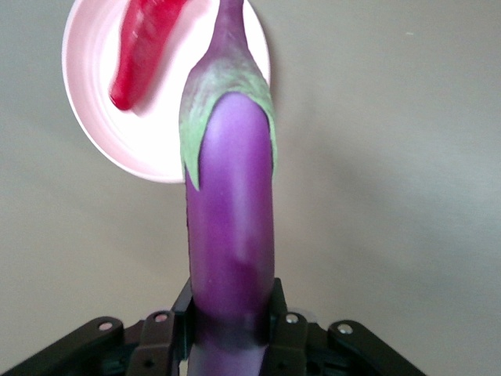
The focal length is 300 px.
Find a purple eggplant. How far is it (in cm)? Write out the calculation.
Location: (227, 125)
Endpoints: (186, 189), (271, 186)
Size in the image = sqrt((271 - 186)^2 + (189 - 186)^2) = 85 px
True size: about 3.2 cm
Depth = focal length * true size / size in the image = 300 * 3.2 / 85 = 11.3 cm
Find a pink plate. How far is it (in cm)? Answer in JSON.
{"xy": [138, 139], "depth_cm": 31.2}
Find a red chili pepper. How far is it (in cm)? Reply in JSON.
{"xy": [150, 19], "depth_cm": 25.6}
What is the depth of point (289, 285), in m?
0.334
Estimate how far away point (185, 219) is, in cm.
33.4
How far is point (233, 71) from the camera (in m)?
0.106
